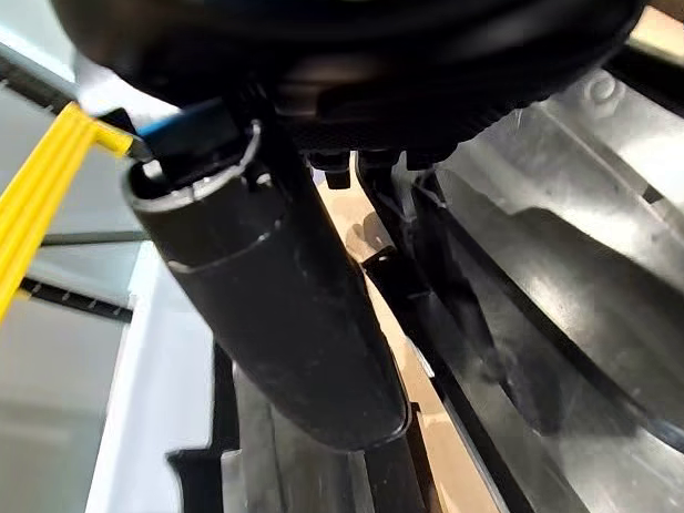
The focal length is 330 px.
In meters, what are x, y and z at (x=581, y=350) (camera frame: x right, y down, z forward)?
(0.074, 0.029, 0.102)

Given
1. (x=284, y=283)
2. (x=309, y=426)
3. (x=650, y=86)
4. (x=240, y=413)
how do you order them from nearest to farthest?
(x=284, y=283), (x=309, y=426), (x=650, y=86), (x=240, y=413)

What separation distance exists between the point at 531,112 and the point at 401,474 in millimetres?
156

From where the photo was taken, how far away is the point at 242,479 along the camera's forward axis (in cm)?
17.5

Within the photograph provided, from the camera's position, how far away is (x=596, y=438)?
0.093 metres

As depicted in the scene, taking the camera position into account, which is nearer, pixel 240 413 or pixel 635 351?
pixel 635 351

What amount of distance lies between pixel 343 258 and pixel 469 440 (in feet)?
0.267

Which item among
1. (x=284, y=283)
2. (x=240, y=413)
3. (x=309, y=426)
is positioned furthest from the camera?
(x=240, y=413)

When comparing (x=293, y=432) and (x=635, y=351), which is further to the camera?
(x=293, y=432)

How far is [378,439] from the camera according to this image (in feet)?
0.300

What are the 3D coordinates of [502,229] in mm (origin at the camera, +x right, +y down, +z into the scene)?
(61, -10, 126)

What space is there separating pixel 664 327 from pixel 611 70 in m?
0.103

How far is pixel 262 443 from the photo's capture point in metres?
0.170

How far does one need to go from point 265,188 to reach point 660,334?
0.115m

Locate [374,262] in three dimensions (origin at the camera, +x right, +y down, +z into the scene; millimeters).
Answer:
(14, 2, 150)

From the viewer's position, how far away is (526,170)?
0.429ft

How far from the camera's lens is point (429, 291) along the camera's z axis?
0.424 feet

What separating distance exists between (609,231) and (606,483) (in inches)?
2.97

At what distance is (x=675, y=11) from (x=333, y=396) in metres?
0.181

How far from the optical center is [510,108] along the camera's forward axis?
0.062 metres

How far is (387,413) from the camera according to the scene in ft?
0.285

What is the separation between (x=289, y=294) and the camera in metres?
0.062

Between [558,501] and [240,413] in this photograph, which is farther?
[240,413]
